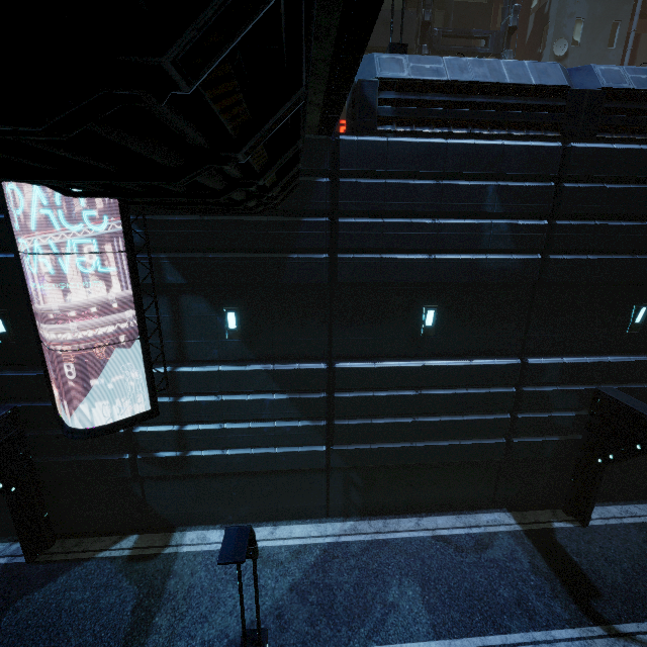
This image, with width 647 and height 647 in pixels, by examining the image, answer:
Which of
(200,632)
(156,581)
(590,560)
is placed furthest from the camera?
(590,560)

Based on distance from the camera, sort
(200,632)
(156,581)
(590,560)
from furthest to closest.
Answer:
(590,560) > (156,581) > (200,632)

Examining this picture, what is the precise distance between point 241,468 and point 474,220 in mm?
10035

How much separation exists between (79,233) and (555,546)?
54.6 ft

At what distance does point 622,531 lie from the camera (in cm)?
1098

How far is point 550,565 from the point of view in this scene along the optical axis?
32.2ft

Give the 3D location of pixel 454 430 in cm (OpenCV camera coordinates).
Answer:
(423, 344, 1045)

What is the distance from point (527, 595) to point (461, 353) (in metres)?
6.88

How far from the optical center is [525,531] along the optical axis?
35.9 ft

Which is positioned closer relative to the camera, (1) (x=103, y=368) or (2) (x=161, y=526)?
(1) (x=103, y=368)

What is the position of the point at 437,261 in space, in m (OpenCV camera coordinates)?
(3.12, -1.70, 8.87)

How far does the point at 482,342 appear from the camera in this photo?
989cm

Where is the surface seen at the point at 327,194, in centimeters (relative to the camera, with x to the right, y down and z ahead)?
(9, -326, 817)

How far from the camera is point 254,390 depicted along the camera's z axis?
952cm

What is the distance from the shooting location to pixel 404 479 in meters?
11.1

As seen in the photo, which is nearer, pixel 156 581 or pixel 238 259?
pixel 238 259

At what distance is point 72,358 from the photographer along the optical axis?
9047 millimetres

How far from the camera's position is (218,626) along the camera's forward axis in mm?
8250

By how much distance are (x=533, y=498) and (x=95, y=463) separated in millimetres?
14846

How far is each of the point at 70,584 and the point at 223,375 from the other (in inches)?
288

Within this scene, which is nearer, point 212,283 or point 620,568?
point 212,283

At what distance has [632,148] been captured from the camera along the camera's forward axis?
843 cm

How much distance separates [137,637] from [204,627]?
1.59 m
